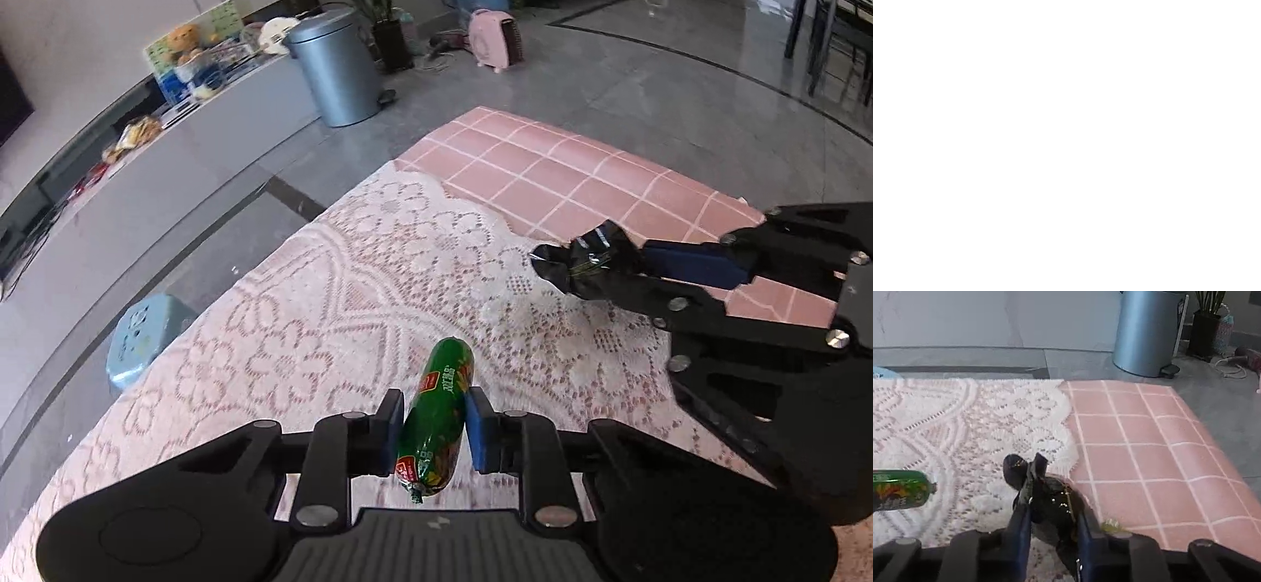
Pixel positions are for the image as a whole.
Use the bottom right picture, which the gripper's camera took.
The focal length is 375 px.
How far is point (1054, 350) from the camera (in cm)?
155.1
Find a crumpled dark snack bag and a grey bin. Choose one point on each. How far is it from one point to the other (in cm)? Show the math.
Crumpled dark snack bag: at (1056, 506), depth ≈ 12.9 cm
Grey bin: at (1149, 322), depth ≈ 132.4 cm
Gap across the image ≈ 54.6 cm
Depth gap = 132.4 - 12.9 = 119.5 cm
Distance = sqrt(gap across the image^2 + depth gap^2) = sqrt(54.6^2 + 119.5^2) = 131.4 cm
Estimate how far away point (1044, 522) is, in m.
0.128
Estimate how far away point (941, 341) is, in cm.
148.5
